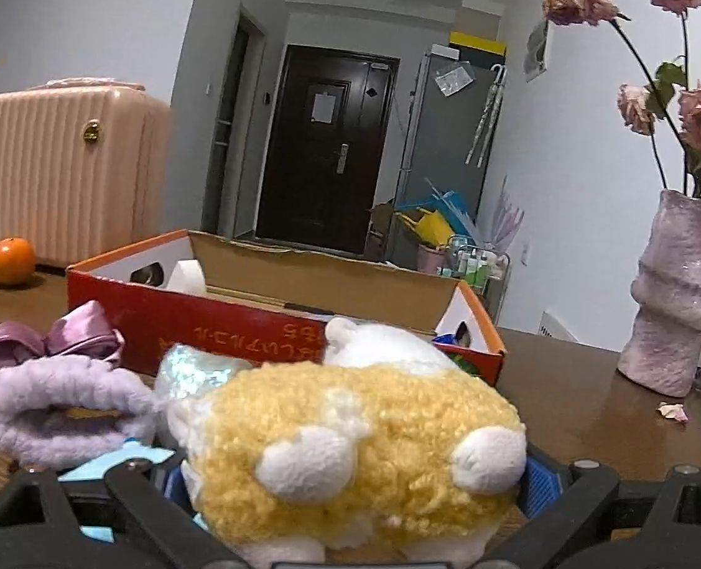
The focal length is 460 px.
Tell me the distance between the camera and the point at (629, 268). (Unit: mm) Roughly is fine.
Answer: 955
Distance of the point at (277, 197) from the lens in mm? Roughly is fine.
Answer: 4795
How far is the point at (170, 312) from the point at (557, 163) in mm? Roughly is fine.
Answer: 1627
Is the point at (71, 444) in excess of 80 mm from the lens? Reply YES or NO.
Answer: YES
